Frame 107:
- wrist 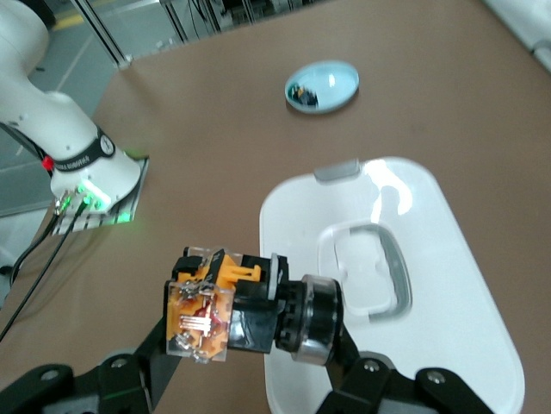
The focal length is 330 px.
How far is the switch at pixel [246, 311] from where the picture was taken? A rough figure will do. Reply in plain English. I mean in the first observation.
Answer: The switch at pixel [246, 311] has a depth from the camera of 5 inches.
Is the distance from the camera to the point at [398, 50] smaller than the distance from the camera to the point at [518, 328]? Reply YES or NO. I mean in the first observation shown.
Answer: NO
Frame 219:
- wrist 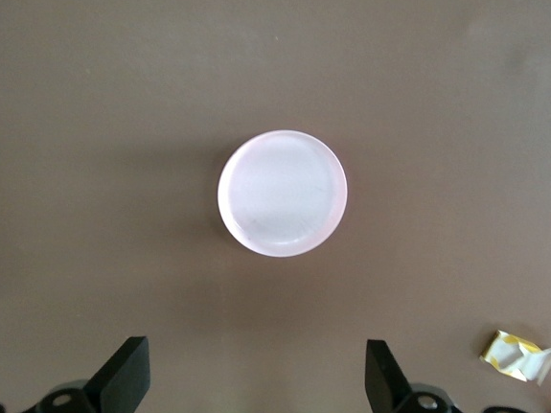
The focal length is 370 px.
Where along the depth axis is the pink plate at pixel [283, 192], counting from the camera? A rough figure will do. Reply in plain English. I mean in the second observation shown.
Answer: Looking through the camera, the pink plate at pixel [283, 192] is about 21 inches away.
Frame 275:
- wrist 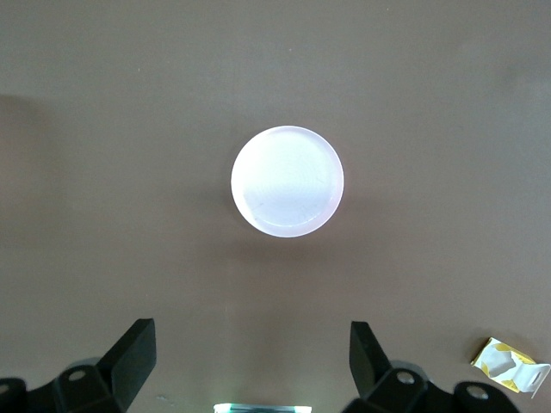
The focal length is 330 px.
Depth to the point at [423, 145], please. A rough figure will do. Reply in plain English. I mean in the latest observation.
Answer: The camera is separated from the point at [423, 145] by 22 inches.
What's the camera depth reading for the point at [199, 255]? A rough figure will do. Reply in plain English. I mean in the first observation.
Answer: Relative to the camera, the point at [199, 255] sits at a depth of 5 inches.
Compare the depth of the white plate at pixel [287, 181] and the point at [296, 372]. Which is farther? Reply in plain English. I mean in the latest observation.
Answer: Given the white plate at pixel [287, 181] and the point at [296, 372], the farther one from the lens is the point at [296, 372].
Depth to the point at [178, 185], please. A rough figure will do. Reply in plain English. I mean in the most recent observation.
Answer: The distance between the lens and the point at [178, 185] is 22 inches.
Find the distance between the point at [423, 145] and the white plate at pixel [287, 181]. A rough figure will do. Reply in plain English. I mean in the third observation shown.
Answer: A straight line from the point at [423, 145] to the white plate at pixel [287, 181] would be 9 inches long.
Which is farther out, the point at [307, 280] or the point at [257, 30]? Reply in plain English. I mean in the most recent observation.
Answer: Given the point at [307, 280] and the point at [257, 30], the farther one from the lens is the point at [307, 280].
